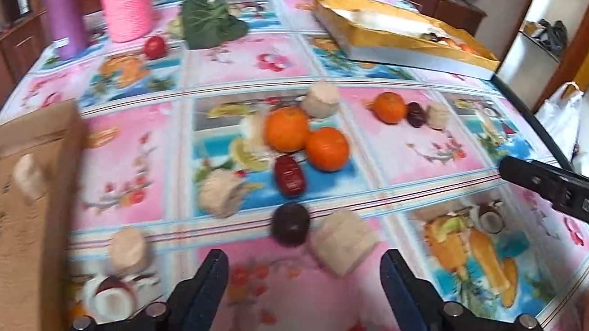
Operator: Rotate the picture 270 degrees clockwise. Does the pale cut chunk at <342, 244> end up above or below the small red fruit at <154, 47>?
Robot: above
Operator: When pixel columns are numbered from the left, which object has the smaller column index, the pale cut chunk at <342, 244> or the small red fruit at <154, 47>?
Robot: the small red fruit
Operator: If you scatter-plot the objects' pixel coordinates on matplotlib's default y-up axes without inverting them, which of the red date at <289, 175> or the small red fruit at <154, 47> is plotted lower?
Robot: the small red fruit
